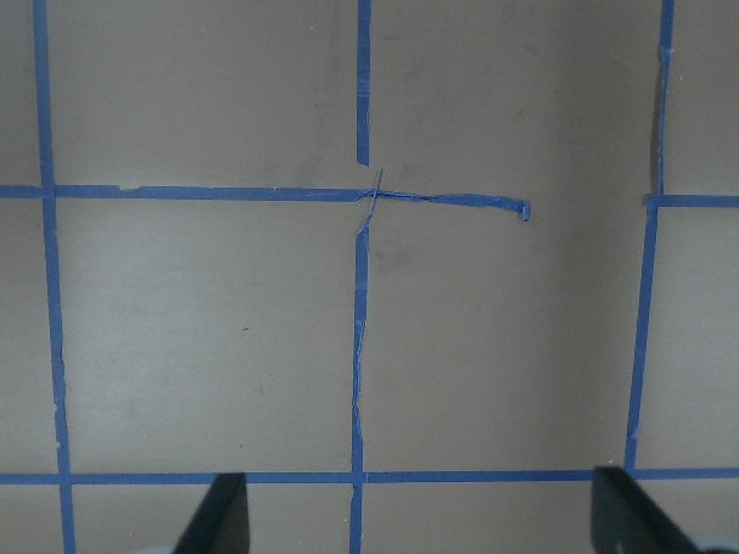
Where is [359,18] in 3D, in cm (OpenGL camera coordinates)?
(-0.7, 19.7, -43.3)

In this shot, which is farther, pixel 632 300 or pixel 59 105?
pixel 632 300

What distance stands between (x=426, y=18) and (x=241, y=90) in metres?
0.153

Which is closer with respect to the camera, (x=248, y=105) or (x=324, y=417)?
(x=248, y=105)

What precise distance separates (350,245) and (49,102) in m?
0.254

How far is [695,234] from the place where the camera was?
46.8 centimetres

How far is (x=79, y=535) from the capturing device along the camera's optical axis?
19.17 inches

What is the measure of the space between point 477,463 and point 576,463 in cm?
8.8

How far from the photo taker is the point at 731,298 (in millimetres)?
478

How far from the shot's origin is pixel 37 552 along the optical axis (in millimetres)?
488

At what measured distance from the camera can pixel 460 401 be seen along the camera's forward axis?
482 millimetres

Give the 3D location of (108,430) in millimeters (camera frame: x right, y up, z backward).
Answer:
(-218, -129, -474)

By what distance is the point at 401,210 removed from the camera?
1.495 ft

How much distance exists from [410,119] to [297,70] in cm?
9.5

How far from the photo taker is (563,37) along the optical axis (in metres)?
0.440

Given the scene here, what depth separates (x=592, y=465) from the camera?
496mm

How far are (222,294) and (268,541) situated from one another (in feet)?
0.730

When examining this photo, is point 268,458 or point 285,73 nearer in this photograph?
point 285,73

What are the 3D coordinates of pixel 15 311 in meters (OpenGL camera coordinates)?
(-0.285, -0.027, -0.455)

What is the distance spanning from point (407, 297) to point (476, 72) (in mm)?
186

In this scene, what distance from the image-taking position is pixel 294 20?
1.414ft
